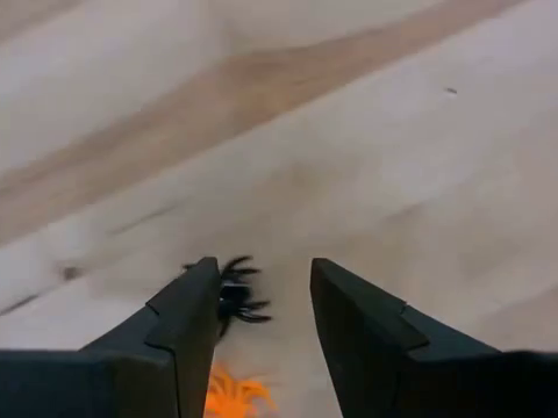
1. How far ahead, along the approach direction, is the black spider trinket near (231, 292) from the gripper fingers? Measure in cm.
about 0.9 cm
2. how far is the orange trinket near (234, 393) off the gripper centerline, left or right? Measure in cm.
left: 1.1 cm
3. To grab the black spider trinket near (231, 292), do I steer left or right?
left
